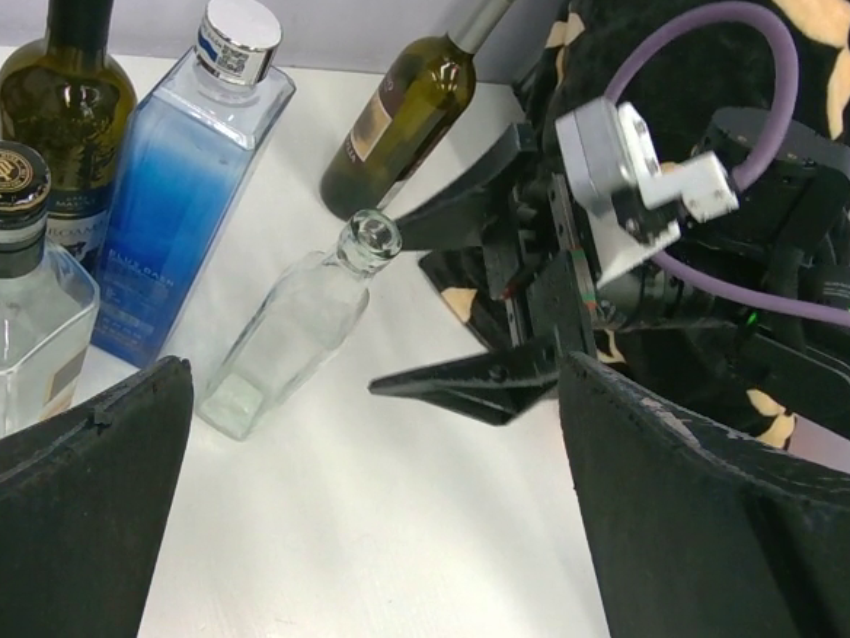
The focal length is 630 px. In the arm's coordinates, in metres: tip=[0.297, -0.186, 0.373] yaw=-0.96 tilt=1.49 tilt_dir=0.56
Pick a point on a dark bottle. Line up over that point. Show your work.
Dark bottle: pixel (64, 95)
Spot straight below the gripper: (134, 591)
Gap right in the image ≈ -0.109 m
Gap up in the image ≈ 0.206 m
Image right, in the arm's axes = (cos(yaw), sin(yaw)) = (cos(-0.96), sin(-0.96)) = (0.574, -0.819)
Image up, in the arm's axes = (-sin(yaw), cos(yaw)) = (0.819, 0.574)
Move = gap right × image right + gap up × image up = -0.109 × (0.574, -0.819) + 0.206 × (0.819, 0.574) = (0.106, 0.208) m
Target = tip + move = (0.297, -0.186) + (0.106, 0.208) = (0.403, 0.022) m
Distance to move = √(0.106² + 0.208²) = 0.233 m
Lined up before the move (within 0.02 m)? 0.233 ≥ 0.02, so no
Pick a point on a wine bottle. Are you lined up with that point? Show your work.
Wine bottle: pixel (424, 92)
Spot straight below the gripper: (134, 591)
Gap right in the image ≈ 0.132 m
Gap up in the image ≈ 0.363 m
Image right, in the arm's axes = (cos(yaw), sin(yaw)) = (cos(-0.96), sin(-0.96)) = (0.574, -0.819)
Image up, in the arm's axes = (-sin(yaw), cos(yaw)) = (0.819, 0.574)
Move = gap right × image right + gap up × image up = 0.132 × (0.574, -0.819) + 0.363 × (0.819, 0.574) = (0.373, 0.100) m
Target = tip + move = (0.297, -0.186) + (0.373, 0.100) = (0.670, -0.086) m
Distance to move = √(0.373² + 0.100²) = 0.386 m
Lined up (within 0.02 m)? 0.386 ≥ 0.02, so no
